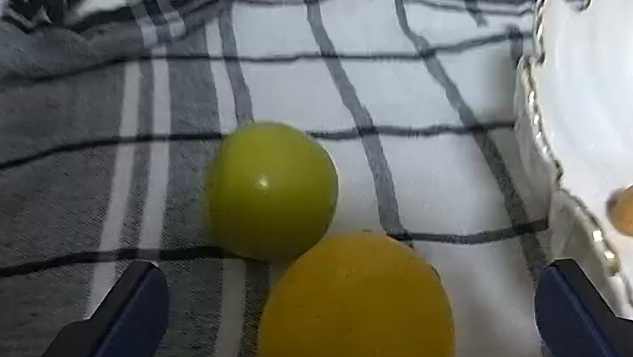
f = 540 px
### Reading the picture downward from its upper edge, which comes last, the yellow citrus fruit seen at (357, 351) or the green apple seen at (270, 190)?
the yellow citrus fruit

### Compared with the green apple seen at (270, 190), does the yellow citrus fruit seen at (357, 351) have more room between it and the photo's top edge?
yes

